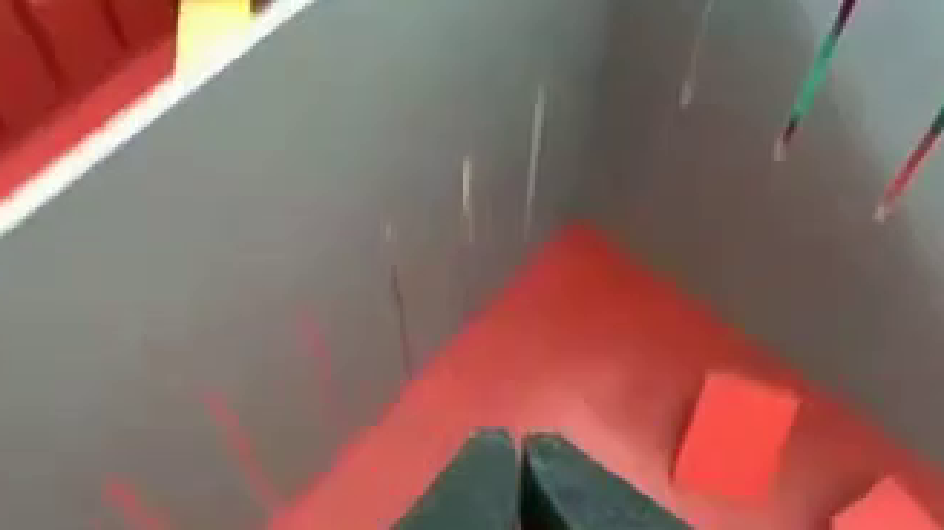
Query: Would a 5.2 cm slot accommodate the red block located at 746,410 widthwise? True or false?
Result: True
